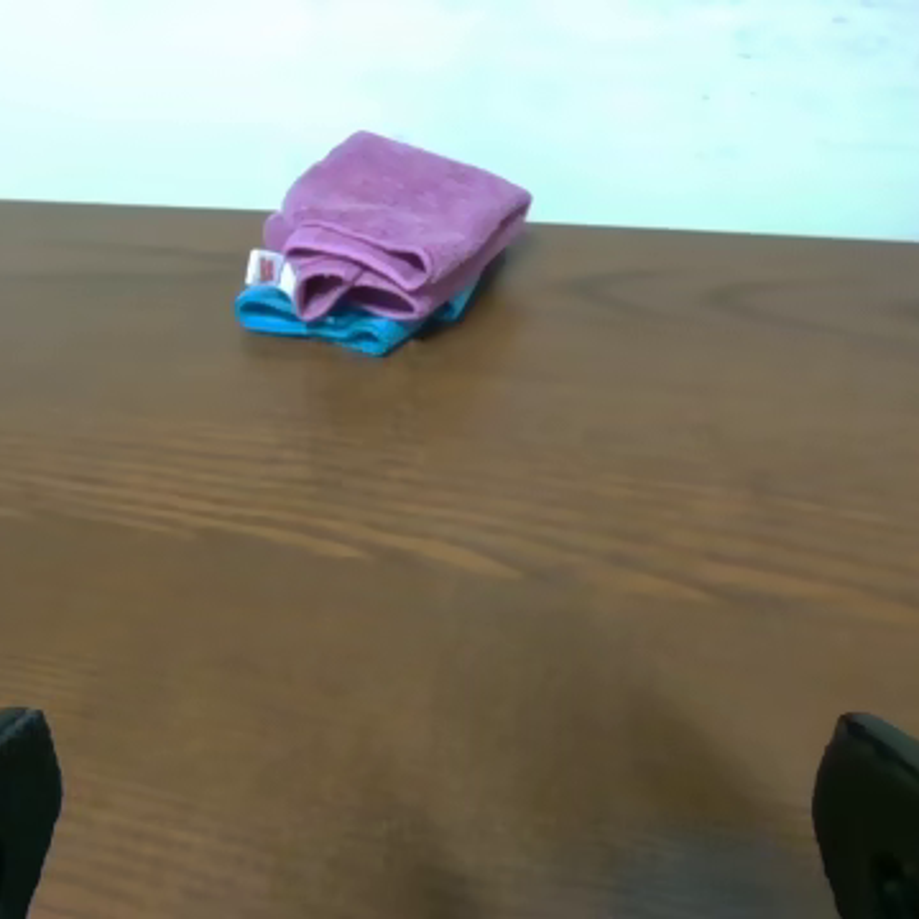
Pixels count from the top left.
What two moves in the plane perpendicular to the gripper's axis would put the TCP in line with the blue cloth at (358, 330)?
left: 0.040 m, down: 0.066 m
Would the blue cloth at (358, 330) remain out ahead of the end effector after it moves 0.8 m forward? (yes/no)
no
